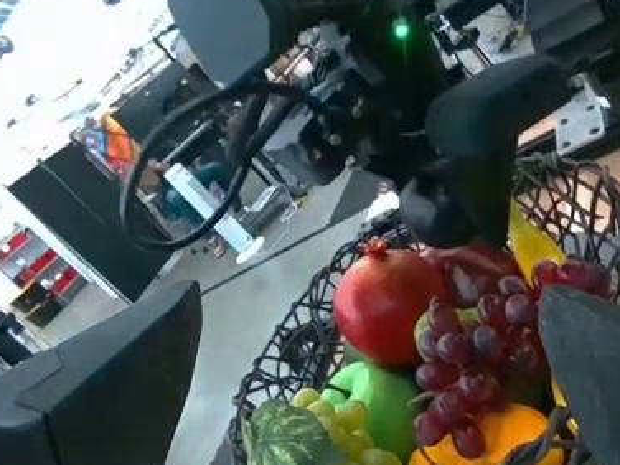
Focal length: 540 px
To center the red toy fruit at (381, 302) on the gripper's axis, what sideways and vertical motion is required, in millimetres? Go 27 mm right and 122 mm down.
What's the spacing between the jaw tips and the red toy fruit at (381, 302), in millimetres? Close to 249 mm.
